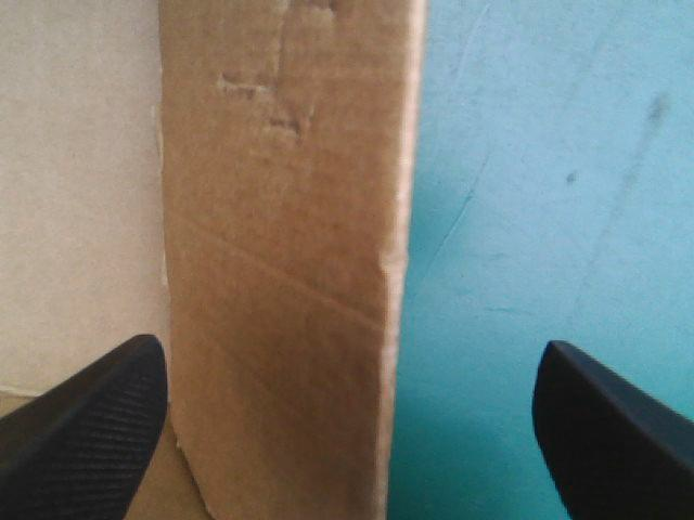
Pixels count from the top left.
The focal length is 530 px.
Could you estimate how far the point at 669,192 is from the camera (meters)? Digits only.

0.196

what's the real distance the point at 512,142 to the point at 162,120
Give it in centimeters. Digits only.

12.2

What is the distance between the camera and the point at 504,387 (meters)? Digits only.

0.212

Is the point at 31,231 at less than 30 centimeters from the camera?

yes

